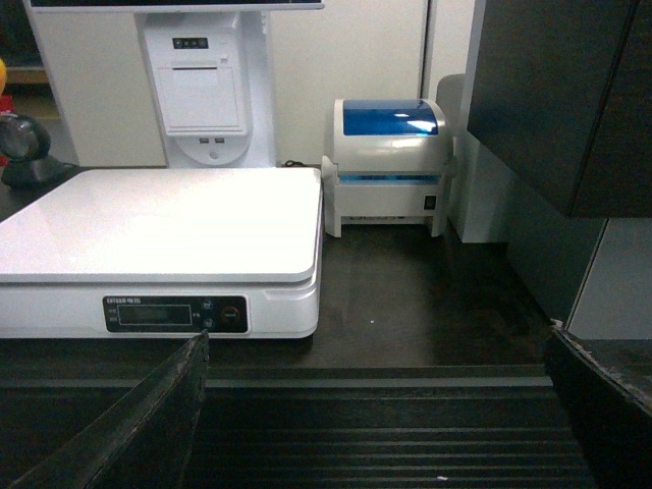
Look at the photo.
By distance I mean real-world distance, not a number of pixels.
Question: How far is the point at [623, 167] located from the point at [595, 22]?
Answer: about 0.092 m

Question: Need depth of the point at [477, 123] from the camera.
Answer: about 0.483 m

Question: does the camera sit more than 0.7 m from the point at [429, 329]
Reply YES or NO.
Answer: NO

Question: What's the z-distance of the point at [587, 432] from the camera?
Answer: about 0.083 m

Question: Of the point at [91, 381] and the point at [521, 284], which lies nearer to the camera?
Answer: the point at [91, 381]

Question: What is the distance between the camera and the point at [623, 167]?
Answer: about 0.265 m

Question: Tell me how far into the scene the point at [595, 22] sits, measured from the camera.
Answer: about 0.252 m

